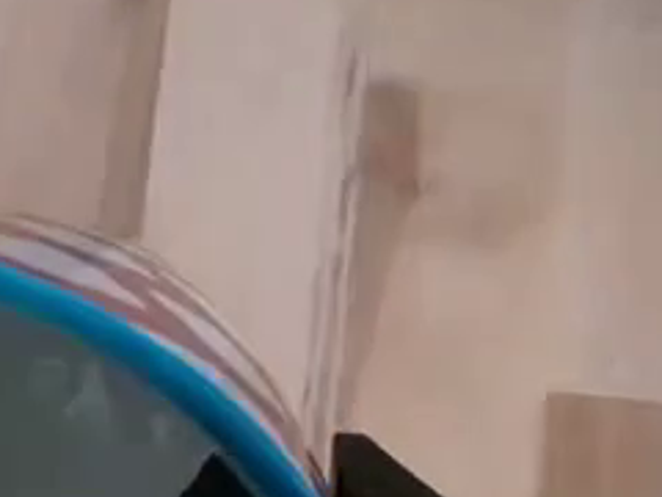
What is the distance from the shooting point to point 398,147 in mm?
196

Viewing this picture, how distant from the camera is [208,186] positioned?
7.42 inches

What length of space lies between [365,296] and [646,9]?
89 mm

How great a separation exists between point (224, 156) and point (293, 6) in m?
0.04

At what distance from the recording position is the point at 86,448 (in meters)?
0.13

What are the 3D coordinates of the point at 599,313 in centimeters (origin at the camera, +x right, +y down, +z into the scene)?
(5.6, 1.4, 19.6)

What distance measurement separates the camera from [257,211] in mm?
189

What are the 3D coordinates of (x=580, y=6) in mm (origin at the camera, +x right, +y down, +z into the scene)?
(53, -52, 207)

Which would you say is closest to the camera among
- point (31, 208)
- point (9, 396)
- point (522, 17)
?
point (9, 396)

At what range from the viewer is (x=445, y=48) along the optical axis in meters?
0.20

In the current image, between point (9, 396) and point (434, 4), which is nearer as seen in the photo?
point (9, 396)

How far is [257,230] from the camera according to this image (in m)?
0.19

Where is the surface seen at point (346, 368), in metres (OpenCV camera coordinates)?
(0.003, 0.025, 0.186)

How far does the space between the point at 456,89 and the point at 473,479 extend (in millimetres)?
82

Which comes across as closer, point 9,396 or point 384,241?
point 9,396

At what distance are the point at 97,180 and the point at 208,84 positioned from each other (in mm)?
31

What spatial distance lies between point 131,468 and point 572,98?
0.412ft

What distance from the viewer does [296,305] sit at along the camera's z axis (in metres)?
0.19

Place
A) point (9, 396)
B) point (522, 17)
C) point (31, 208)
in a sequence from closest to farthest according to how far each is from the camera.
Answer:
1. point (9, 396)
2. point (31, 208)
3. point (522, 17)

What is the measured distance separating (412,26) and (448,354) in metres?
0.07

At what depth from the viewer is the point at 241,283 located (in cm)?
18.6

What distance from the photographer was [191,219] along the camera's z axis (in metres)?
0.19
